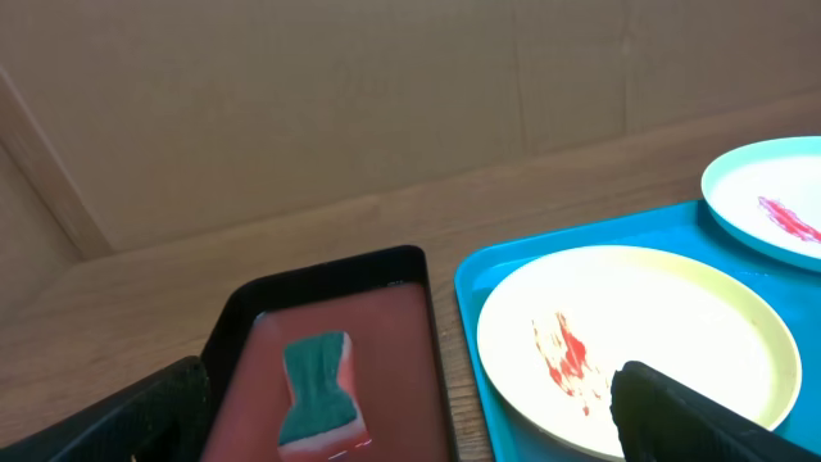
Which way is the tray at <676, 229>, left or right of the gripper jaws? -> right
Is the gripper to the left of the white plate at <657, 309> in the image? Write 1 for yes and 0 for no. -> 1
How far forward of the tool tip is the tray at <676, 229>, along the tool axis in mm? -> 279 mm
Along the approach direction, how far must the gripper still advance to reach the white plate at <657, 309> in mm? -> 179 mm
